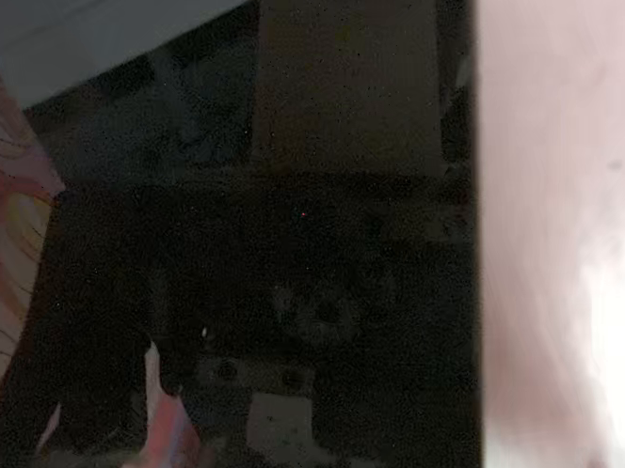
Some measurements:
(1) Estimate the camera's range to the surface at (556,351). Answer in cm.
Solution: 9.0
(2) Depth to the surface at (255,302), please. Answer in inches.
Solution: 3.4
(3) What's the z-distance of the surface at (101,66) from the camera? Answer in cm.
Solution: 7.6
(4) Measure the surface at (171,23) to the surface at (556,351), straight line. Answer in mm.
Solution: 66
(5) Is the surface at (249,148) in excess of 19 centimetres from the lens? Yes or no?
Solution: No.
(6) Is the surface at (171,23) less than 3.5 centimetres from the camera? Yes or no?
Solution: No.
